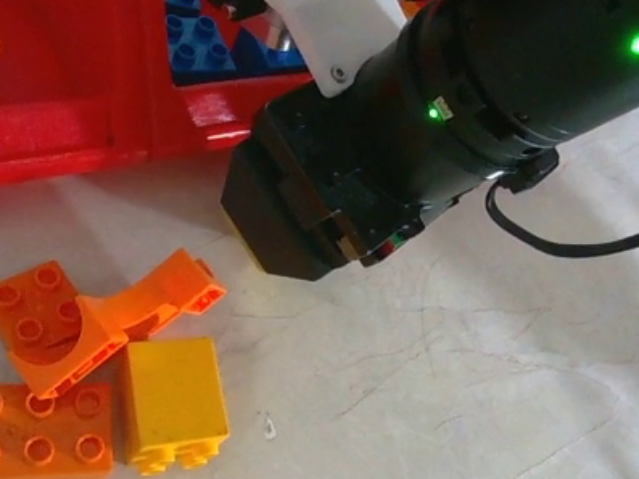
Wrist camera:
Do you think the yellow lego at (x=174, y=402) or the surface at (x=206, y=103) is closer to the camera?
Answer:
The yellow lego at (x=174, y=402)
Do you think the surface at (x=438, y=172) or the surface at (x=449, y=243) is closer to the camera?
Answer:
The surface at (x=438, y=172)
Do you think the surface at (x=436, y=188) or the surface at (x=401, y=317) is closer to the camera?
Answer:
The surface at (x=436, y=188)
